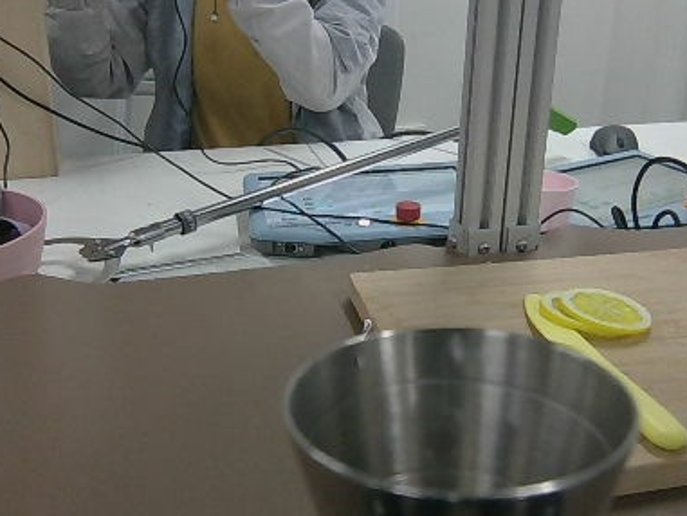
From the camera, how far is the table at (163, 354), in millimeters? Close to 520 mm.
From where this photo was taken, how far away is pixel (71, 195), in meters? Around 1.082 m.
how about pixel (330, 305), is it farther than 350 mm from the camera yes
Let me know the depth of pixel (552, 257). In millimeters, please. 645 mm or so.
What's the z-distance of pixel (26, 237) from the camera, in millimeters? Approximately 709 mm.
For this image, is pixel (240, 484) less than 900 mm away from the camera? yes
